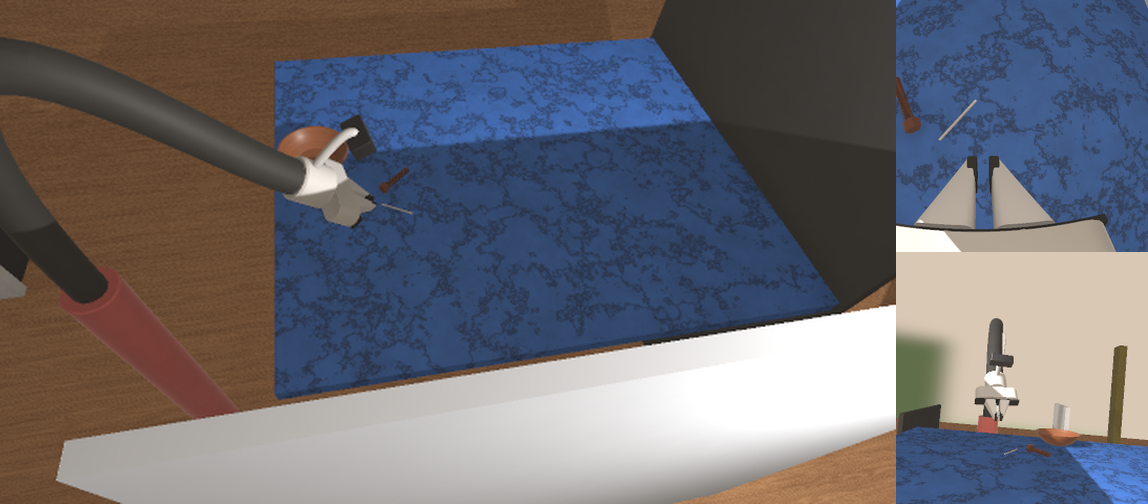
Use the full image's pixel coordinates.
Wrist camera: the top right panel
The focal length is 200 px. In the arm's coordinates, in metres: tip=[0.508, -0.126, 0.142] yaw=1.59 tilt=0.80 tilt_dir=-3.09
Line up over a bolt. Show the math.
Bolt: at (909, 120)
Spot straight below the gripper: (986, 168)
Offset right in the image ≈ -0.081 m
Offset up in the image ≈ 0.049 m
Image right, in the arm's axes = (cos(yaw), sin(yaw)) = (cos(1.59), sin(1.59)) = (-0.019, 1.000)
Image up, in the arm's axes = (-sin(yaw), cos(yaw)) = (-1.000, -0.019)
Move = offset right · image right + offset up · image up = -0.081 · (-0.019, 1.000) + 0.049 · (-1.000, -0.019) = (-0.047, -0.082) m
New position = tip + move = (0.508, -0.126) + (-0.047, -0.082) = (0.461, -0.208) m
Distance to move = √((-0.047)² + (-0.082)²) = 0.095 m
Lined up before moving (within 0.02 m)? 0.095 ≥ 0.02, so no
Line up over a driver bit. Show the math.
Driver bit: at (957, 119)
Spot straight below the gripper: (986, 168)
Offset right in the image ≈ -0.031 m
Offset up in the image ≈ 0.054 m
Image right, in the arm's axes = (cos(yaw), sin(yaw)) = (cos(1.59), sin(1.59)) = (-0.019, 1.000)
Image up, in the arm's axes = (-sin(yaw), cos(yaw)) = (-1.000, -0.019)
Move = offset right · image right + offset up · image up = -0.031 · (-0.019, 1.000) + 0.054 · (-1.000, -0.019) = (-0.053, -0.032) m
New position = tip + move = (0.508, -0.126) + (-0.053, -0.032) = (0.455, -0.158) m
Distance to move = √((-0.053)² + (-0.032)²) = 0.062 m
Lined up before moving (within 0.02 m)? 0.062 ≥ 0.02, so no
